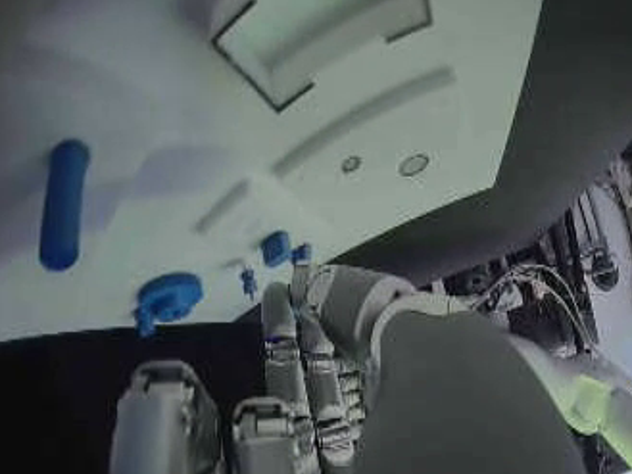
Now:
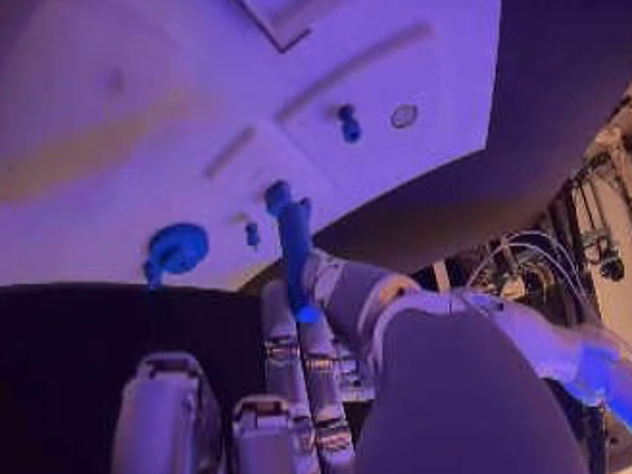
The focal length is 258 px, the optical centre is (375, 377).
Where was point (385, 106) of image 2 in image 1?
[393, 155]
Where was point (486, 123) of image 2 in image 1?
[498, 163]
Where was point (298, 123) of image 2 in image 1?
[297, 175]
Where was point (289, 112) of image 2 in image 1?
[286, 163]
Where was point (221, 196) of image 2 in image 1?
[214, 247]
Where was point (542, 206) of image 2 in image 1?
[543, 229]
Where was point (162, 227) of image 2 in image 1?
[152, 278]
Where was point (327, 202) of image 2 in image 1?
[326, 243]
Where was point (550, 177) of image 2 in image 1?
[555, 205]
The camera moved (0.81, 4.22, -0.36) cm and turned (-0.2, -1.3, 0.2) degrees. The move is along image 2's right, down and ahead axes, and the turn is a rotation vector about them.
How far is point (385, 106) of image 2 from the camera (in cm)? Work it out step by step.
Same point in image 1: (393, 155)
Lens distortion: too large to triangulate
Depth ≈ 15.5 cm
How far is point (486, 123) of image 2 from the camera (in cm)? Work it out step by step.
Same point in image 1: (498, 163)
Lens distortion: too large to triangulate
Depth ≈ 20.3 cm
